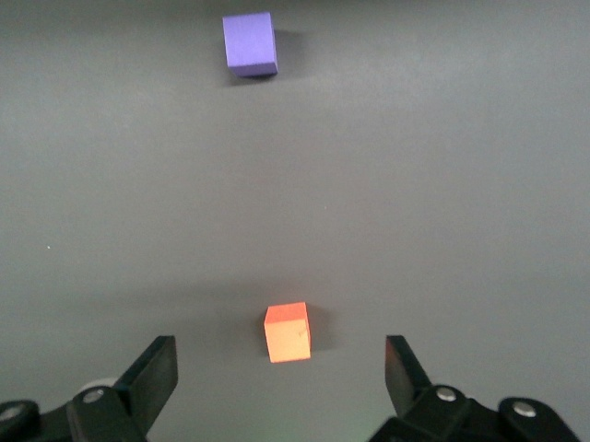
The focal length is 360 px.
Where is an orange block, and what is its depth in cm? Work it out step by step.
Pixel: (287, 332)
Edges: (283, 304), (291, 361)
Size in the image = sqrt((291 - 283)^2 + (361 - 304)^2) = 58 px
True size ≈ 8.7 cm
Distance from the camera = focal length * true size / size in the image = 360 * 8.7 / 58 = 54.0 cm
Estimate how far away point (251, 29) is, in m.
0.453
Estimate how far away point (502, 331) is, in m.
0.577
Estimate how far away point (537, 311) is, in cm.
57.0
